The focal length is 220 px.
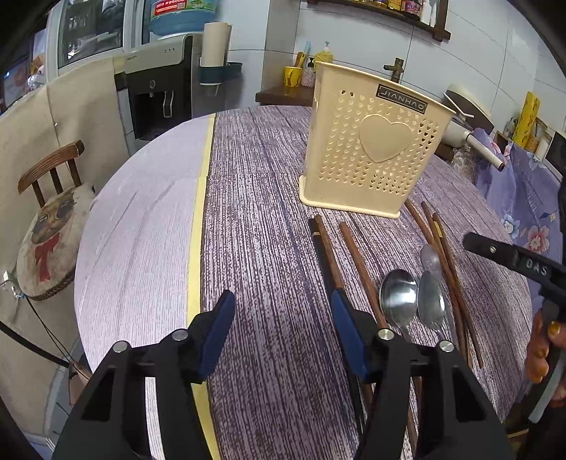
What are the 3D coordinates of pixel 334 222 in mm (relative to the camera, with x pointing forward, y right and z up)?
(231, 55, 17)

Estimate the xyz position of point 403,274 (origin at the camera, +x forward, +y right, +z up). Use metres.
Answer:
(0.166, 0.103, -0.032)

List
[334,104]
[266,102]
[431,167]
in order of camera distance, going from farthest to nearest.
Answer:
[266,102] → [431,167] → [334,104]

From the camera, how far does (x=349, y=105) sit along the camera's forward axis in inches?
6.07

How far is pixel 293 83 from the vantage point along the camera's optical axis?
33.35 inches

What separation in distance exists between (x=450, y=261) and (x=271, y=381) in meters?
0.236

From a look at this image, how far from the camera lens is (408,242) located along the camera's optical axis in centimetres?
22.3

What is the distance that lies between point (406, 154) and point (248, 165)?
0.670 ft

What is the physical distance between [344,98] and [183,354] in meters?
0.201

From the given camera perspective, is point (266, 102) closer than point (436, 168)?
No

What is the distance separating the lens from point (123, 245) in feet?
0.573

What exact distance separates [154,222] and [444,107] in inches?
12.29

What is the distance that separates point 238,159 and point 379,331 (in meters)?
0.291

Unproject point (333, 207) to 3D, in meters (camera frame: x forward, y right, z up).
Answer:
(0.242, 0.057, 0.034)

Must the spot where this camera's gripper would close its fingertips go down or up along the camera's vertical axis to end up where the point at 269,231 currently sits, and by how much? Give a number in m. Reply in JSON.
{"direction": "up", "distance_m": 0.040}

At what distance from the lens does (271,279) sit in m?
0.175

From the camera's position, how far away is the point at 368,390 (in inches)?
4.65

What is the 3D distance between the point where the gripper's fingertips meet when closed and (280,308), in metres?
0.034

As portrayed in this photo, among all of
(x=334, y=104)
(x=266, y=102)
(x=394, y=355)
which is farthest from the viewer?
(x=266, y=102)

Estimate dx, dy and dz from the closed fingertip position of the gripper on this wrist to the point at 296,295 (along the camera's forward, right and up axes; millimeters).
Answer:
(37, 10, -11)

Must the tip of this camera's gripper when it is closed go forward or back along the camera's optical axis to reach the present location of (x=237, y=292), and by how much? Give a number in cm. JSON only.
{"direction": "forward", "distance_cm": 3.3}

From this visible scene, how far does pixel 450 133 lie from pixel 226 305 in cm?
86.9

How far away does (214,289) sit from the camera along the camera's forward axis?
161mm

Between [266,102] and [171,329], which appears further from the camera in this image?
[266,102]

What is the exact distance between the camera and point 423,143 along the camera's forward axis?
0.170 m

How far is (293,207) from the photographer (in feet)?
0.783

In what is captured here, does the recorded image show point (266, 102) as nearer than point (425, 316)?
No
